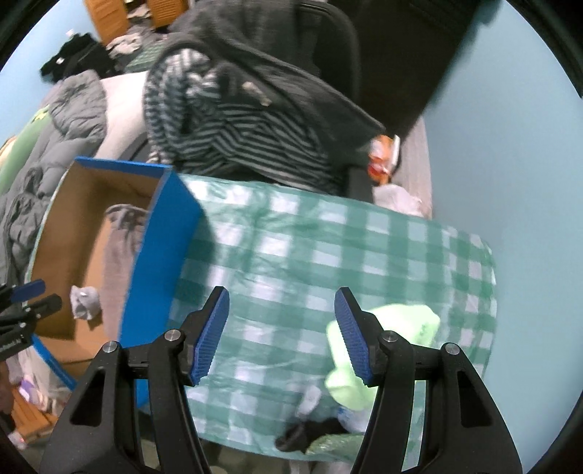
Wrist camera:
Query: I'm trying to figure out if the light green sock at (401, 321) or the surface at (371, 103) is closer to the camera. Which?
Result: the light green sock at (401, 321)
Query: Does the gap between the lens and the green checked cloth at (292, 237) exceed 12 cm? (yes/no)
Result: yes
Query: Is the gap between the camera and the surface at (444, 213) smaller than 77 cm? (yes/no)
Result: yes
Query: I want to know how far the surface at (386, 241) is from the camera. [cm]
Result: 30.1 cm
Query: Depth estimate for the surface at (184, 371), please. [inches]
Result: 2.4 in
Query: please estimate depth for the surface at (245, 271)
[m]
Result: 0.288 m
